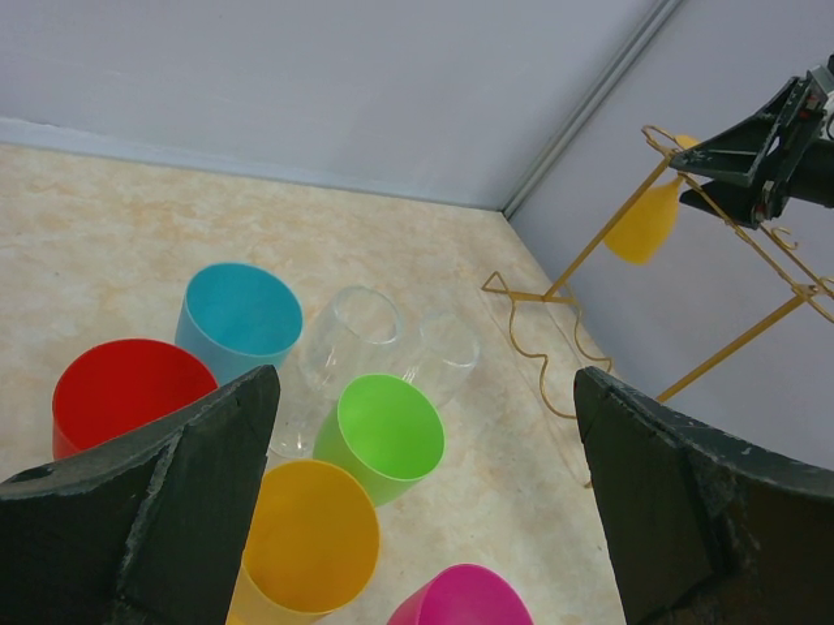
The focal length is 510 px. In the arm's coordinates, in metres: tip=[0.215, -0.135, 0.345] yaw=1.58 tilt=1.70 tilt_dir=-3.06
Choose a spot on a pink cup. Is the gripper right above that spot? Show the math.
Pink cup: at (467, 595)
Spot straight below the gripper: below the picture
Error right in the picture ≈ 0.132 m
Error up in the picture ≈ 0.024 m
Picture right, in the arm's axes = (cos(yaw), sin(yaw)) = (cos(1.58), sin(1.58)) = (-0.009, 1.000)
Picture up, in the arm's axes = (-sin(yaw), cos(yaw)) = (-1.000, -0.009)
Move = error right * picture right + error up * picture up = 0.132 * (-0.009, 1.000) + 0.024 * (-1.000, -0.009) = (-0.025, 0.132) m
Goal = tip + move = (0.215, -0.135) + (-0.025, 0.132) = (0.190, -0.003) m
Length of the move = sqrt((-0.025)^2 + 0.132^2) = 0.134 m
Lined up (within 0.02 m)? 0.134 >= 0.02, so no
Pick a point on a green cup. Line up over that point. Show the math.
Green cup: at (381, 432)
Spot straight below the gripper: below the picture
Error right in the picture ≈ 0.072 m
Error up in the picture ≈ 0.141 m
Picture right, in the arm's axes = (cos(yaw), sin(yaw)) = (cos(1.58), sin(1.58)) = (-0.009, 1.000)
Picture up, in the arm's axes = (-sin(yaw), cos(yaw)) = (-1.000, -0.009)
Move = error right * picture right + error up * picture up = 0.072 * (-0.009, 1.000) + 0.141 * (-1.000, -0.009) = (-0.142, 0.071) m
Goal = tip + move = (0.215, -0.135) + (-0.142, 0.071) = (0.073, -0.064) m
Length of the move = sqrt((-0.142)^2 + 0.071^2) = 0.159 m
Lined up to begin with (within 0.02 m)? 0.159 >= 0.02, so no
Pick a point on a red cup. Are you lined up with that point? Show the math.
Red cup: at (128, 383)
Spot straight below the gripper: below the picture
Error right in the picture ≈ -0.105 m
Error up in the picture ≈ 0.101 m
Picture right, in the arm's axes = (cos(yaw), sin(yaw)) = (cos(1.58), sin(1.58)) = (-0.009, 1.000)
Picture up, in the arm's axes = (-sin(yaw), cos(yaw)) = (-1.000, -0.009)
Move = error right * picture right + error up * picture up = -0.105 * (-0.009, 1.000) + 0.101 * (-1.000, -0.009) = (-0.100, -0.106) m
Goal = tip + move = (0.215, -0.135) + (-0.100, -0.106) = (0.115, -0.241) m
Length of the move = sqrt((-0.100)^2 + (-0.106)^2) = 0.146 m
Lined up (within 0.02 m)? 0.146 >= 0.02, so no
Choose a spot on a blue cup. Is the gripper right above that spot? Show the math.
Blue cup: at (241, 319)
Spot straight below the gripper: below the picture
Error right in the picture ≈ -0.058 m
Error up in the picture ≈ 0.200 m
Picture right, in the arm's axes = (cos(yaw), sin(yaw)) = (cos(1.58), sin(1.58)) = (-0.009, 1.000)
Picture up, in the arm's axes = (-sin(yaw), cos(yaw)) = (-1.000, -0.009)
Move = error right * picture right + error up * picture up = -0.058 * (-0.009, 1.000) + 0.200 * (-1.000, -0.009) = (-0.199, -0.060) m
Goal = tip + move = (0.215, -0.135) + (-0.199, -0.060) = (0.016, -0.195) m
Length of the move = sqrt((-0.199)^2 + (-0.060)^2) = 0.208 m
Lined up (within 0.02 m)? 0.208 >= 0.02, so no
